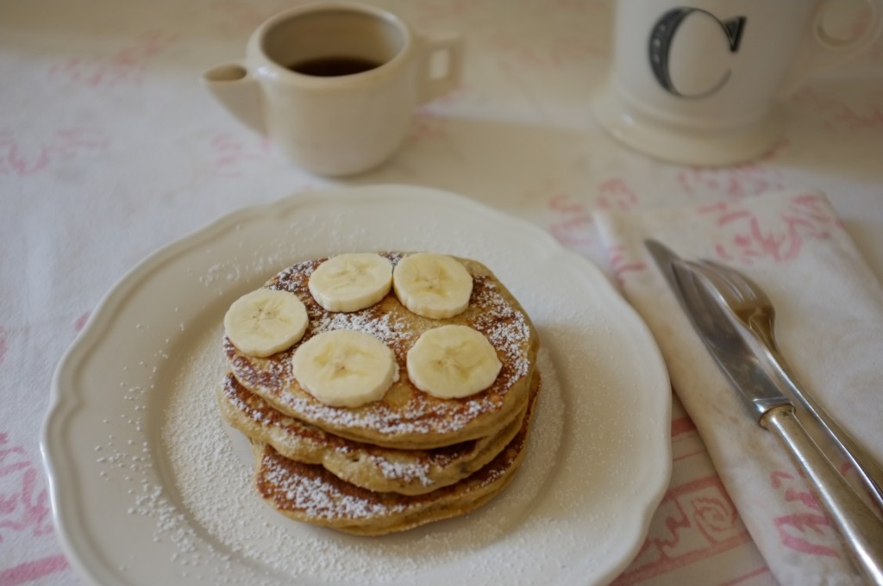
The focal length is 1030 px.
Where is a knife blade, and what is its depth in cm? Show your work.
Location: (720, 335)
Endpoints: (651, 240), (771, 408)
Apparent span = sqrt((771 - 651)**2 + (408 - 240)**2) = 206 px
Real span ~ 8.0 cm
Depth = focal length * real span / apparent span = 1030 * 8.0 / 206 = 40.0 cm
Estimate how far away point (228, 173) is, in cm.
48.5
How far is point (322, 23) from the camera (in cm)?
46.8
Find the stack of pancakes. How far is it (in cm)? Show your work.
Location: (390, 430)
Endpoints: (252, 443), (538, 388)
Apparent span = sqrt((538 - 252)**2 + (443 - 388)**2) = 291 px
Real span ~ 9.7 cm
Depth = focal length * real span / apparent span = 1030 * 9.7 / 291 = 34.3 cm
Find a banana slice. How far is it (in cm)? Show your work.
Location: (344, 367)
Endpoints: (291, 364), (397, 371)
Apparent span = sqrt((397 - 291)**2 + (371 - 364)**2) = 106 px
Real span ~ 3.6 cm
Depth = focal length * real span / apparent span = 1030 * 3.6 / 106 = 35.0 cm
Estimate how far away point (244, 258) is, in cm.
41.2
